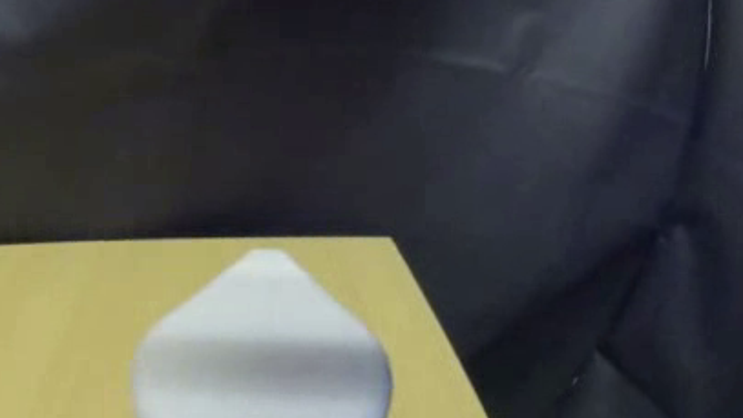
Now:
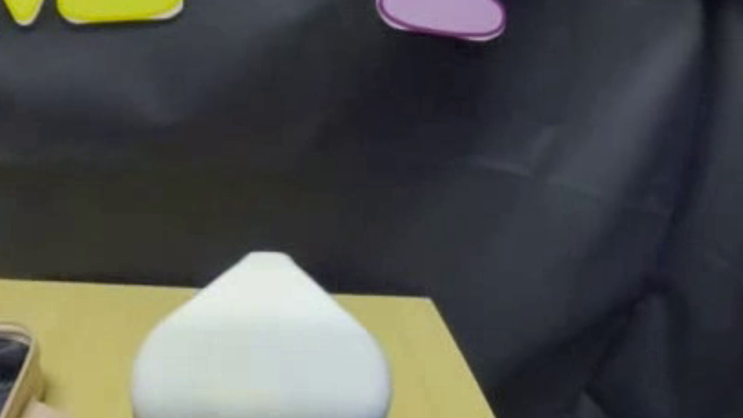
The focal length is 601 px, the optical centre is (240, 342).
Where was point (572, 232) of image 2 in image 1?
[566, 146]
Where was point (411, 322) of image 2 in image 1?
[367, 270]
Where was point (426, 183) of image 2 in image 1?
[369, 87]
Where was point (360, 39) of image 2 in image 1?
out of view
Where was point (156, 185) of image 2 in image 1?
[39, 117]
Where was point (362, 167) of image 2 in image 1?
[284, 71]
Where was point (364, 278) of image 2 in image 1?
[299, 213]
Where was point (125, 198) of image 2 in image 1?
[7, 136]
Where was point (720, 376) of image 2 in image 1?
out of view
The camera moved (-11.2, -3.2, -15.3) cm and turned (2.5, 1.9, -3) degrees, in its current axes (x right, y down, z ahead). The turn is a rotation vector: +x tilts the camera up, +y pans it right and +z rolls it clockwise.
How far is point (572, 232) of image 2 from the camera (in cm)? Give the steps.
Match in image 1: (566, 146)
Lens distortion: too large to triangulate
Depth by eye ≈ 77.5 cm
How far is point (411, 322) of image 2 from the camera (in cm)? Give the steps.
Match in image 1: (367, 270)
Lens distortion: too large to triangulate
Depth by eye ≈ 77.1 cm
